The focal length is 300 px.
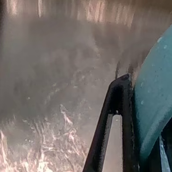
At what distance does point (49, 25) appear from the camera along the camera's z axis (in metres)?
0.44

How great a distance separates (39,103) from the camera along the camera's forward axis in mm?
428

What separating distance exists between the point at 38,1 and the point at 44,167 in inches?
9.16

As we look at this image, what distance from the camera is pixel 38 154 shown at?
420 millimetres

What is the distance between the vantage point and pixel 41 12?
43.7 cm

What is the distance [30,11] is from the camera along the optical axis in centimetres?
43.4

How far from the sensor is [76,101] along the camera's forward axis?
439 mm

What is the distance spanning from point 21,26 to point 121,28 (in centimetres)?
14.6

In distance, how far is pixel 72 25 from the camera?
1.459 ft

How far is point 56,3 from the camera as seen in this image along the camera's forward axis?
0.44 meters

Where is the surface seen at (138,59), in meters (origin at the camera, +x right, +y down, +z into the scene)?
(0.081, -0.040, 0.464)

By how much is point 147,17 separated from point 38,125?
233 millimetres

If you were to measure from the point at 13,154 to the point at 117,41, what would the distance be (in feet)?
0.72

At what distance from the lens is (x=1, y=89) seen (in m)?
0.42

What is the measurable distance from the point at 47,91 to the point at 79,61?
0.06 meters

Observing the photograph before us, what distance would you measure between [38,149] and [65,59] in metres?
0.13

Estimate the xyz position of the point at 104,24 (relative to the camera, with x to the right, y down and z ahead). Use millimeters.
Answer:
(28, -90, 454)

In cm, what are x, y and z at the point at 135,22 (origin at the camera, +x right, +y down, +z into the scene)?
(7.6, -9.6, 46.5)
